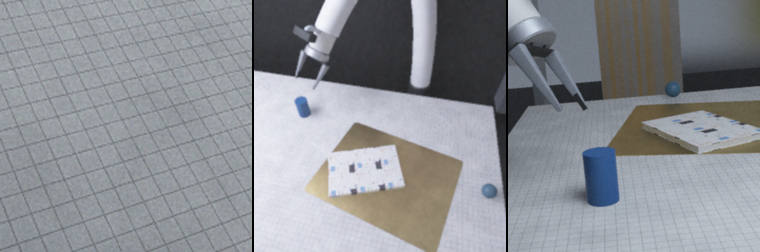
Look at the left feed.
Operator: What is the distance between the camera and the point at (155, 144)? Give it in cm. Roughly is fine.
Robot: 36 centimetres from the camera.
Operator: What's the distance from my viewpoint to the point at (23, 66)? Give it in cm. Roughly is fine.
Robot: The camera is 35 centimetres from the point at (23, 66).
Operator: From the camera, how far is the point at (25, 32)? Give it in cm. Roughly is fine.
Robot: The point at (25, 32) sits about 37 centimetres away.
